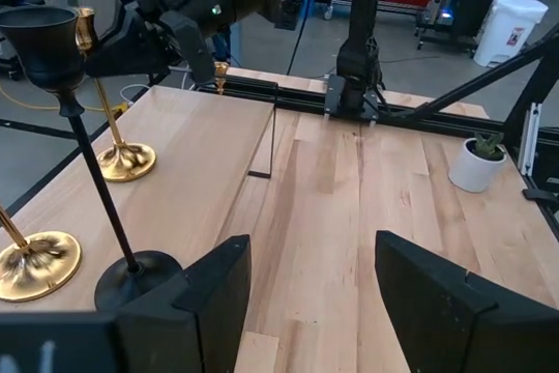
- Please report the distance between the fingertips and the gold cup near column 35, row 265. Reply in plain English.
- The gold cup near column 35, row 265 sits 26.9 cm from the gripper's fingertips.
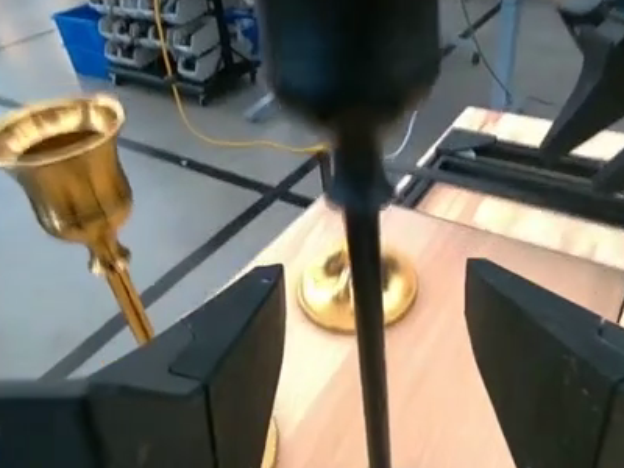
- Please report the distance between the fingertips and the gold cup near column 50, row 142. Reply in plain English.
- The gold cup near column 50, row 142 sits 8.4 cm from the gripper's fingertips.
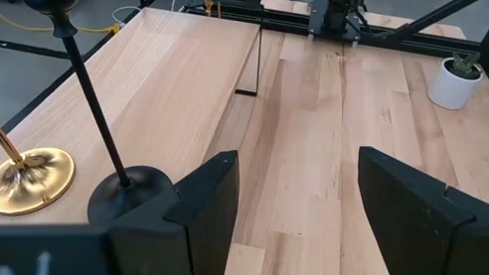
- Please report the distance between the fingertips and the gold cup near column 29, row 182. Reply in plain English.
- The gold cup near column 29, row 182 sits 27.0 cm from the gripper's fingertips.
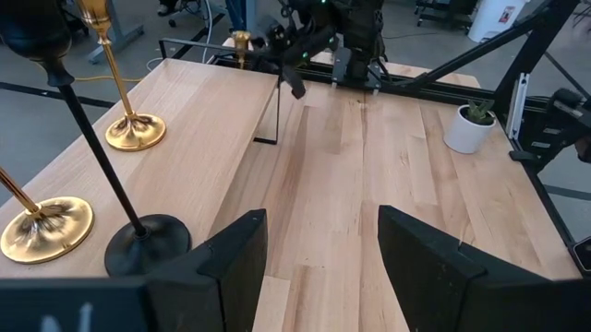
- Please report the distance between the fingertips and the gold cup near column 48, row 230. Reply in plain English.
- The gold cup near column 48, row 230 sits 27.8 cm from the gripper's fingertips.
